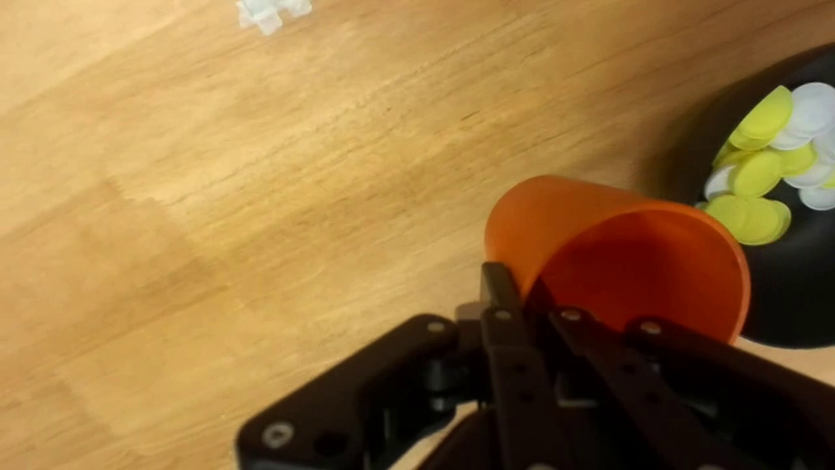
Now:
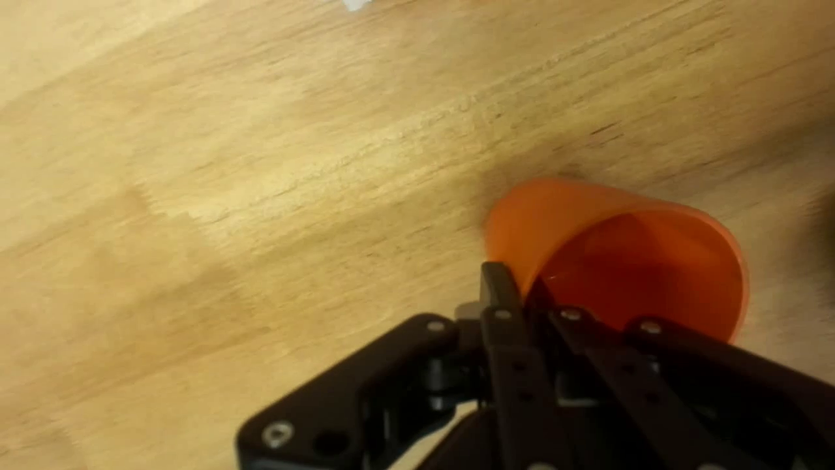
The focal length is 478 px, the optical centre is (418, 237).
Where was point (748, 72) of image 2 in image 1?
[571, 68]
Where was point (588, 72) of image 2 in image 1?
[453, 73]
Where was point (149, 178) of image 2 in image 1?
[118, 171]
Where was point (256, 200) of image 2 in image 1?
[206, 184]
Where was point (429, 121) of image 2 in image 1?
[336, 115]
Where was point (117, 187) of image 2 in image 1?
[93, 179]
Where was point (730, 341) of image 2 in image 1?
on the gripper
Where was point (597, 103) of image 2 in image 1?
[463, 96]
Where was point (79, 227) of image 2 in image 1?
[64, 213]
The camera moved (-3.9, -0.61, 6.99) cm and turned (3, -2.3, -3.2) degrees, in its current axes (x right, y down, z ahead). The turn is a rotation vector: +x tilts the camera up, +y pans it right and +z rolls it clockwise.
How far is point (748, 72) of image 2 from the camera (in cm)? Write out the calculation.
Match in image 1: (571, 68)
Lens distortion: small
Corrected for the turn = (571, 68) rotated by (-3, 2.3, 3.2) degrees = (598, 103)
Disparity in x = 598 − 748 = -150 px
Pixels from centre = 598 − 418 = 180 px
Depth = (focal length × move right − pixels from centre × move ahead) ÷ disparity = (478 × (-3.9) − 180 × 6.99) ÷ (-150) = (-1864.2 − 1258.2) ÷ (-150) = -3122.4 ÷ (-150) = 20.8 cm
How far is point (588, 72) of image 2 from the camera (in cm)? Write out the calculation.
Match in image 1: (453, 73)
Lens distortion: small
Corrected for the turn = (453, 73) rotated by (-3, 2.3, 3.2) degrees = (480, 103)
Disparity in x = 480 − 588 = -108 px
Pixels from centre = 480 − 418 = 62 px
Depth = (focal length × move right − pixels from centre × move ahead) ÷ disparity = (478 × (-3.9) − 62 × 6.99) ÷ (-108) = (-1864.2 − 433.38) ÷ (-108) = -2297.58 ÷ (-108) = 21.3 cm
